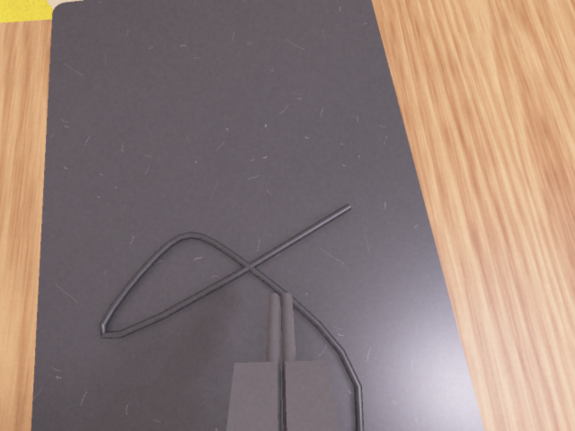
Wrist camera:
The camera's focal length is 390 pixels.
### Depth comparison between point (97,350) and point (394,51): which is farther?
point (394,51)

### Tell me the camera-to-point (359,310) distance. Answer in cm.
22.6

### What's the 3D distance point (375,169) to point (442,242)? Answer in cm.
6.2

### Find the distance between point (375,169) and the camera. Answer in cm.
25.3

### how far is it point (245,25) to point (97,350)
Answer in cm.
23.8

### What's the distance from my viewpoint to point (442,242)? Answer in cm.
23.9

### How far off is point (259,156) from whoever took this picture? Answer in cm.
25.6

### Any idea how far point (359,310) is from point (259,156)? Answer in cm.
11.5

